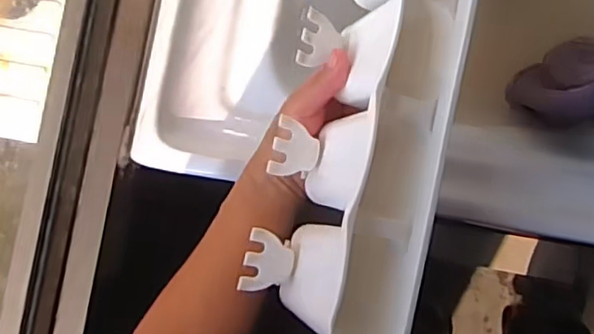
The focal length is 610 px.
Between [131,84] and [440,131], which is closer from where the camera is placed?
[440,131]

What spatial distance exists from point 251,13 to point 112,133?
6.45 inches

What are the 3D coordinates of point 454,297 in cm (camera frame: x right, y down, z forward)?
(33.7, 27.4, 128.5)

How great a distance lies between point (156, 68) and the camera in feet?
1.758

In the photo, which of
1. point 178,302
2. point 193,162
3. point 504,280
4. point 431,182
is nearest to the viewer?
point 431,182

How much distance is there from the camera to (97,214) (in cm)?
52.5

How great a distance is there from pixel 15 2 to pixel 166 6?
2.301ft

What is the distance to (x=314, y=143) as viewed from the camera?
43.4cm

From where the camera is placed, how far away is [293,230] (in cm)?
45.6

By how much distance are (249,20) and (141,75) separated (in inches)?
4.30

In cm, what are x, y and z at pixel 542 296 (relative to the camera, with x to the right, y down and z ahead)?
(47.3, 24.7, 114.7)

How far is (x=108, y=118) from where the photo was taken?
0.528 metres

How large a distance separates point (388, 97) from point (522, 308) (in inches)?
36.45

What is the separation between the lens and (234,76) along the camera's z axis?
0.565 meters

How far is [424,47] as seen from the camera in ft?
1.413

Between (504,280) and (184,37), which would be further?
(504,280)

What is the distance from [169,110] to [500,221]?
0.971 ft

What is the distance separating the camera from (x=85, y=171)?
0.528 metres

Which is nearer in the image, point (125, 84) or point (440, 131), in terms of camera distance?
point (440, 131)

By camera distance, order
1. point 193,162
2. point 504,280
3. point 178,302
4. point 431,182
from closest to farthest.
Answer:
1. point 431,182
2. point 178,302
3. point 193,162
4. point 504,280

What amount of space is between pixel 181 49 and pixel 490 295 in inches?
39.16

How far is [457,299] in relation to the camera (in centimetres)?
128.5

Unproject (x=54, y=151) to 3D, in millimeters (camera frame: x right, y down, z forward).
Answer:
(-198, -14, 523)
